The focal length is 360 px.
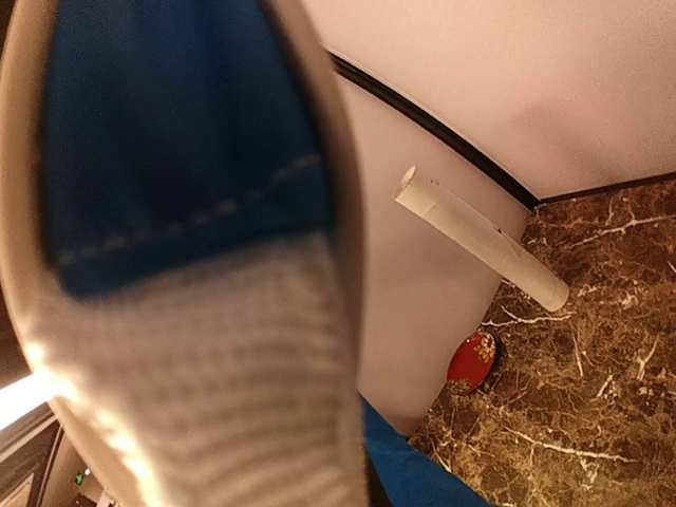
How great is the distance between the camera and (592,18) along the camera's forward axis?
13.37 inches

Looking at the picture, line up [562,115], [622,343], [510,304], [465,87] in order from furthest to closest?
1. [510,304]
2. [465,87]
3. [562,115]
4. [622,343]

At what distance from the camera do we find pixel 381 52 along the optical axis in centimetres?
72.2

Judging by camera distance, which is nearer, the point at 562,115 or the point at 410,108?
the point at 562,115

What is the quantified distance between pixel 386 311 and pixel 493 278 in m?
0.307

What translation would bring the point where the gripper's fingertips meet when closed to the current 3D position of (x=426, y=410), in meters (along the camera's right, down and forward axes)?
(0.253, 0.352, 0.763)

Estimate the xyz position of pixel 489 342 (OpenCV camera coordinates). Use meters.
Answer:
(0.359, 0.196, 0.735)

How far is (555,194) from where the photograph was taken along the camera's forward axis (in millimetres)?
807

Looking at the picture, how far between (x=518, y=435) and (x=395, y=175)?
633mm

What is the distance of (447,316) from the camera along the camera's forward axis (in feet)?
2.849

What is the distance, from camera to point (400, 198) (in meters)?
0.557

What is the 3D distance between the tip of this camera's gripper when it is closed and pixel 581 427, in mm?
529

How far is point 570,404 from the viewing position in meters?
0.449

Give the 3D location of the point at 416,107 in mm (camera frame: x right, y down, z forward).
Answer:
(223, -371, 846)

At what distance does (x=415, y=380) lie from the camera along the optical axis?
2.796ft

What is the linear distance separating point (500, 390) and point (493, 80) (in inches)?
23.86

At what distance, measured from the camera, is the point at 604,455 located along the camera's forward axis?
338mm

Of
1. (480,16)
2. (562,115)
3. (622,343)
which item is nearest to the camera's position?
(622,343)

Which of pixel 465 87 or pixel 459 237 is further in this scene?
pixel 465 87

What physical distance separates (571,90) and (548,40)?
107mm

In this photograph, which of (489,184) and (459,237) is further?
(489,184)

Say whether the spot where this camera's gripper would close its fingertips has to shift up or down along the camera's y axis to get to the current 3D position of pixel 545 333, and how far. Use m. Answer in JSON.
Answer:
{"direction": "down", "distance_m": 0.099}

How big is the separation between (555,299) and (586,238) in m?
0.156

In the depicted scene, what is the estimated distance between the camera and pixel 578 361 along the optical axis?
483mm

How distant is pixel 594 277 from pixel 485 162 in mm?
441

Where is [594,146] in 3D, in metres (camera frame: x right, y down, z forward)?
(0.524, -0.213, 0.559)
